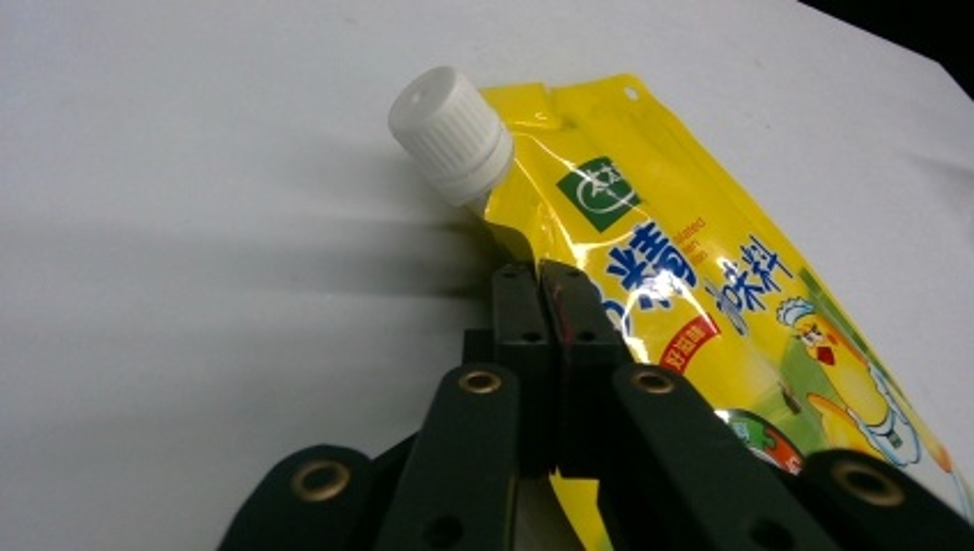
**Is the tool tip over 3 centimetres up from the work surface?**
No

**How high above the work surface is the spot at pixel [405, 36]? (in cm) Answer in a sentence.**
It's 0.0 centimetres up.

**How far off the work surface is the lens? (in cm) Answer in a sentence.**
The camera is at 10.4 centimetres.

